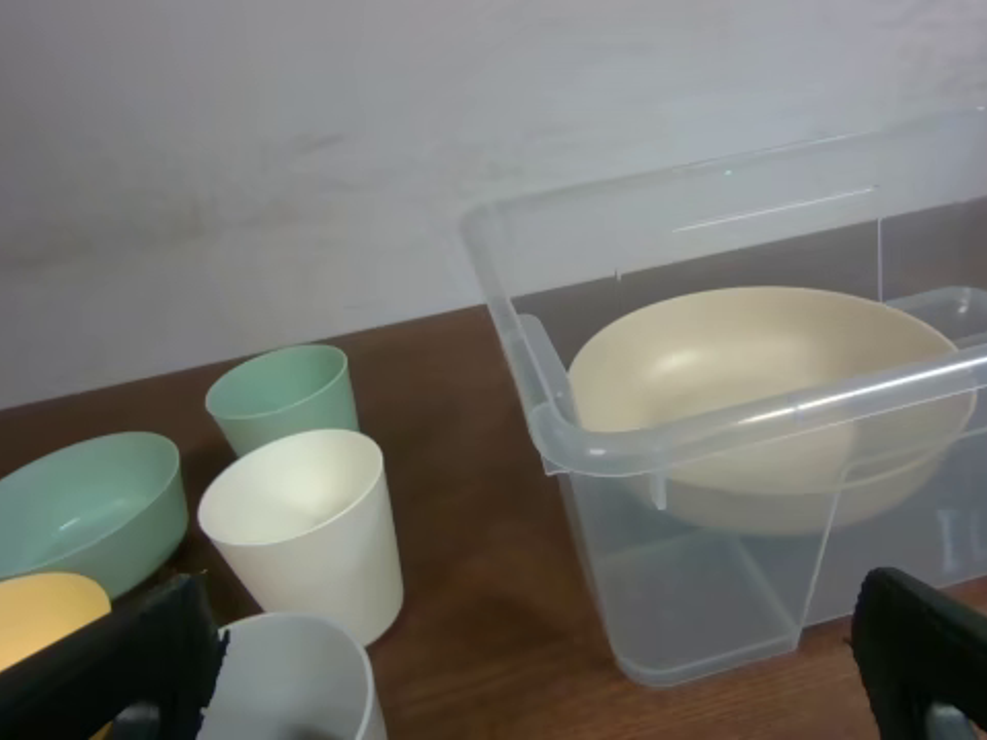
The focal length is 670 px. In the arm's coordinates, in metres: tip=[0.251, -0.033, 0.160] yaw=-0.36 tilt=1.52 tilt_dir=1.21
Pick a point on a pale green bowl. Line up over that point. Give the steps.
Pale green bowl: pixel (85, 514)
Spot straight below the gripper: below the picture
Error right in the picture ~ -0.310 m
Error up in the picture ~ 0.253 m
Picture right, in the arm's axes = (cos(yaw), sin(yaw)) = (cos(-0.36), sin(-0.36)) = (0.936, -0.352)
Picture up, in the arm's axes = (-sin(yaw), cos(yaw)) = (0.352, 0.936)
Move = error right * picture right + error up * picture up = -0.310 * (0.936, -0.352) + 0.253 * (0.352, 0.936) = (-0.201, 0.346) m
Goal = tip + move = (0.251, -0.033) + (-0.201, 0.346) = (0.050, 0.313) m
Length of the move = sqrt((-0.201)**2 + 0.346**2) = 0.400 m
Lined up before the move (within 0.02 m)? 0.400 >= 0.02, so no
